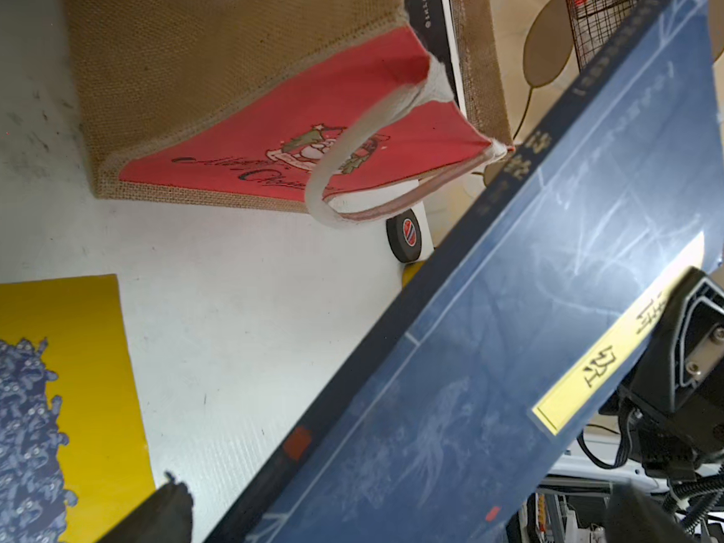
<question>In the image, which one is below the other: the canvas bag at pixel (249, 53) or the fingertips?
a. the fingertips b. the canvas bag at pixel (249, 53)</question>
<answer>a. the fingertips</answer>
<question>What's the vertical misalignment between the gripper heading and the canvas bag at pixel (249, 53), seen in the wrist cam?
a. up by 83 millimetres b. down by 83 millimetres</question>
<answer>a. up by 83 millimetres</answer>
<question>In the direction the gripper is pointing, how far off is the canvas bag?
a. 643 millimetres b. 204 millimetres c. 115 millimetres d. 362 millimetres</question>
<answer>b. 204 millimetres</answer>
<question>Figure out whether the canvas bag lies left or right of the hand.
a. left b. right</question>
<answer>a. left</answer>
